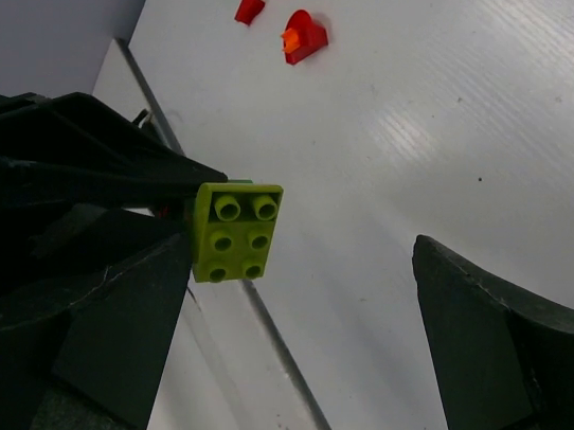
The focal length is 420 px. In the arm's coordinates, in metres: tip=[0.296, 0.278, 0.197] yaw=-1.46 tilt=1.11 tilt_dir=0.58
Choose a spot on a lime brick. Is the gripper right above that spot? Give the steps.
Lime brick: at (235, 231)
Going straight down, the gripper lands at: (488, 228)
Offset right in the image ≈ -0.036 m
Offset up in the image ≈ 0.003 m
Image right, in the arm's axes = (cos(yaw), sin(yaw)) = (cos(-1.46), sin(-1.46)) = (0.111, -0.994)
Image up, in the arm's axes = (-sin(yaw), cos(yaw)) = (0.994, 0.111)
Move = offset right * image right + offset up * image up = -0.036 * (0.111, -0.994) + 0.003 * (0.994, 0.111) = (-0.001, 0.036) m
New position = tip + move = (0.296, 0.278) + (-0.001, 0.036) = (0.295, 0.314) m
Length of the move = sqrt((-0.001)^2 + 0.036^2) = 0.036 m
Lined up (within 0.02 m)? 0.036 >= 0.02, so no
